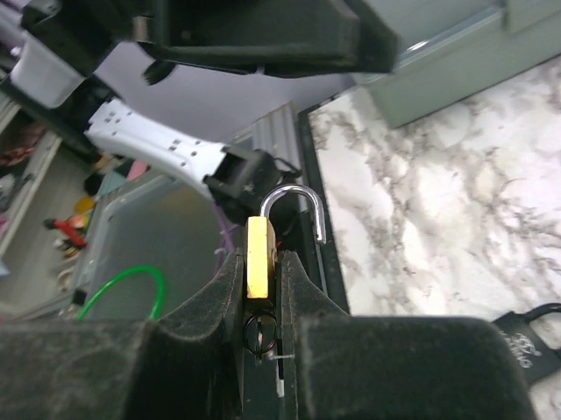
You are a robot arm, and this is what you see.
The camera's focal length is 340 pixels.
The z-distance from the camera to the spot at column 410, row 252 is 395 mm.
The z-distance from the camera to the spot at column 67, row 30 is 240 mm.
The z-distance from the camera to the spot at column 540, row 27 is 387 mm.
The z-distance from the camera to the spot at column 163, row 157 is 427 mm.
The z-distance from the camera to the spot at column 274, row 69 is 163 mm.
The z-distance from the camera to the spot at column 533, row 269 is 323 mm.
